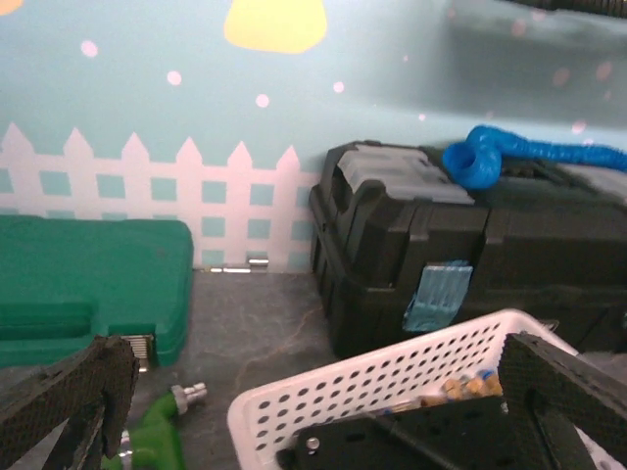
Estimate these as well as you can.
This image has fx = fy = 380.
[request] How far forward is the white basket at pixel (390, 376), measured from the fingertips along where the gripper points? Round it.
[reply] approx. 7 inches
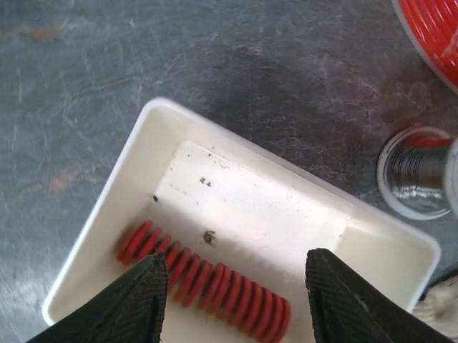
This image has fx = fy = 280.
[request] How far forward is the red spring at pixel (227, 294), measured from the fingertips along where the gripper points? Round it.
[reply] approx. 2 inches
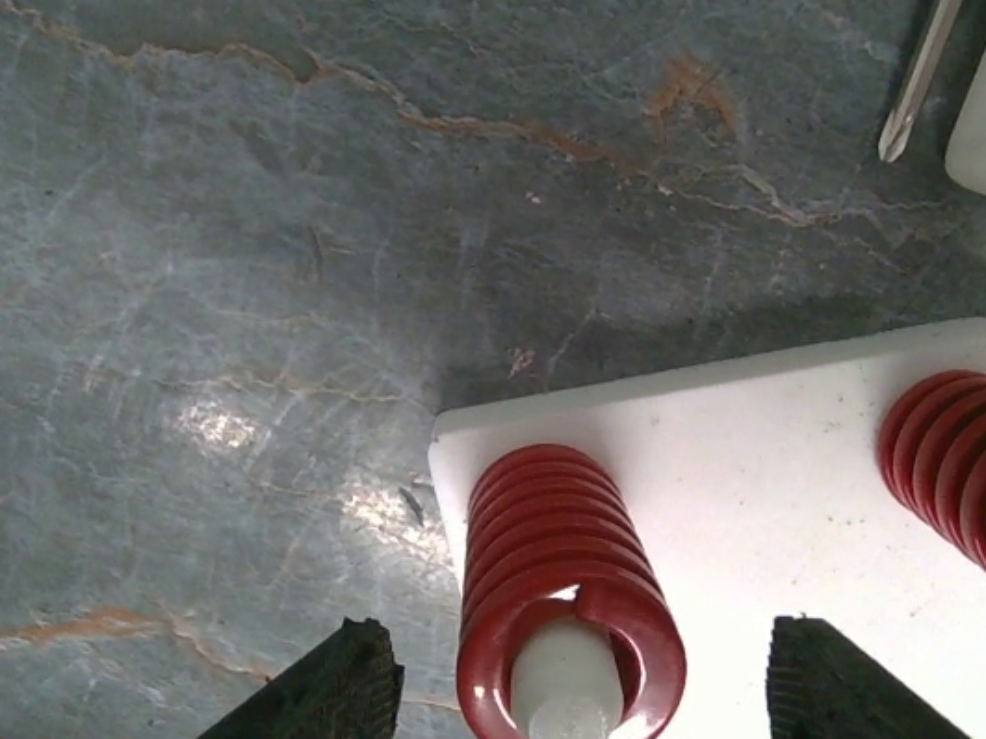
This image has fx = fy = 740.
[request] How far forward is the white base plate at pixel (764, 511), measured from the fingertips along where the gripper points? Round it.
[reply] approx. 2 inches
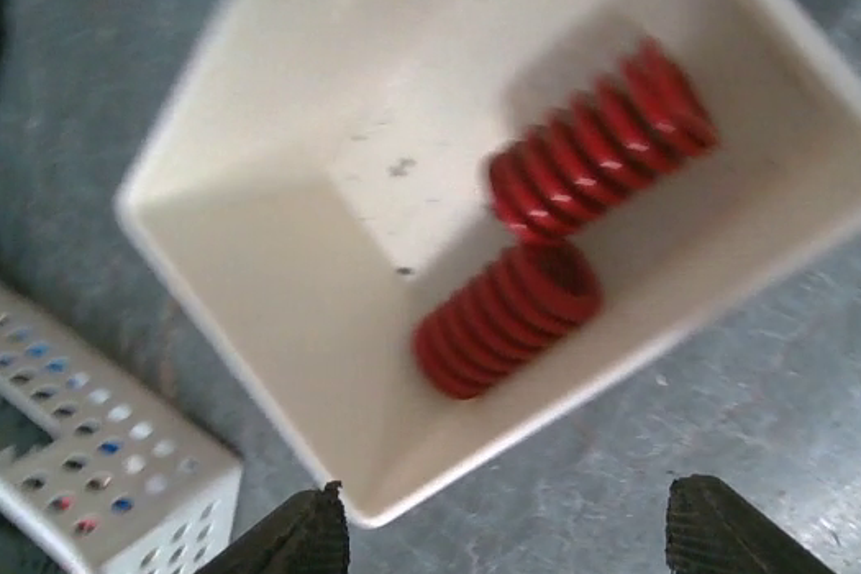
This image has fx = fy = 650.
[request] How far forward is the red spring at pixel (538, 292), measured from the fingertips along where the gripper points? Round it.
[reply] approx. 3 inches
